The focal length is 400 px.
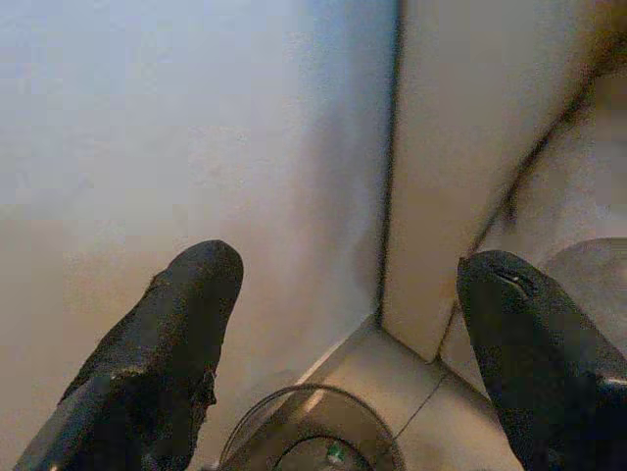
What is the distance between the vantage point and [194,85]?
0.878ft

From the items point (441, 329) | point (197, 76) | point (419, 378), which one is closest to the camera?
point (197, 76)

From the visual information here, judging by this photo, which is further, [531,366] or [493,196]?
[493,196]

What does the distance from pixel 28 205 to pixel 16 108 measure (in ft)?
0.19

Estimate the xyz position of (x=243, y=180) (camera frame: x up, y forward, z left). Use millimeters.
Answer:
(50, 352, 65)

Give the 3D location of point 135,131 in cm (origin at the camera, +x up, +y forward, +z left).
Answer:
(6.8, 25.4, 11.6)

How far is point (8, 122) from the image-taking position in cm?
20.1

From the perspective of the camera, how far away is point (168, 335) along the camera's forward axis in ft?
0.21

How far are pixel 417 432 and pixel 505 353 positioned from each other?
80.7 cm

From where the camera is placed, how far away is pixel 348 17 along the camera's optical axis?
13.27 inches

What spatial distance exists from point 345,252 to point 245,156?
0.903ft

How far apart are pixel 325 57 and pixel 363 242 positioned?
1.051 ft

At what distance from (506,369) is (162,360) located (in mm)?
63

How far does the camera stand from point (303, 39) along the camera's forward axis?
0.32m

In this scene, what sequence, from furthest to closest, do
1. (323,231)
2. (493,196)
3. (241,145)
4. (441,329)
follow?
(441,329)
(323,231)
(493,196)
(241,145)

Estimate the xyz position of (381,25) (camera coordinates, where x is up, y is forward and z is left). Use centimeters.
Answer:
(20.0, 37.0, -6.1)

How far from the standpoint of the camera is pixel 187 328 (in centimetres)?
6.8

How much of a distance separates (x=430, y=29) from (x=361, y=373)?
67.9 cm

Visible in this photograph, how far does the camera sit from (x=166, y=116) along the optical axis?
10.39 inches

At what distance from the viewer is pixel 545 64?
324mm

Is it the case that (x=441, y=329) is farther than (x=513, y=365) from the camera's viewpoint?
Yes

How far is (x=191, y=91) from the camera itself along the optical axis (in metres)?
0.27

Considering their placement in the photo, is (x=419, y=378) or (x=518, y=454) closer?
(x=518, y=454)
